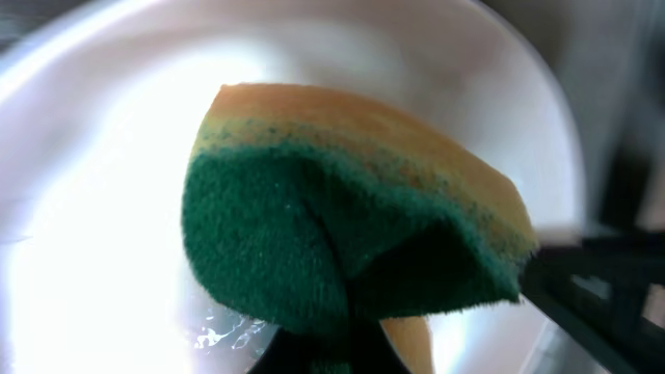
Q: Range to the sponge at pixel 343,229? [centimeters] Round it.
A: 7 centimeters.
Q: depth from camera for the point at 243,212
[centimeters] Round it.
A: 7 centimeters from the camera.
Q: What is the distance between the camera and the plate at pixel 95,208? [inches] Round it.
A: Estimated at 3 inches.
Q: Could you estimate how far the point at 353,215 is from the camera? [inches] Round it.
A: That's 3 inches.
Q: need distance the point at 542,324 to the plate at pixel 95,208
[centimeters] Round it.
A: Around 20 centimeters.
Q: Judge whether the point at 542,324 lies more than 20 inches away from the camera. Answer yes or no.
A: no
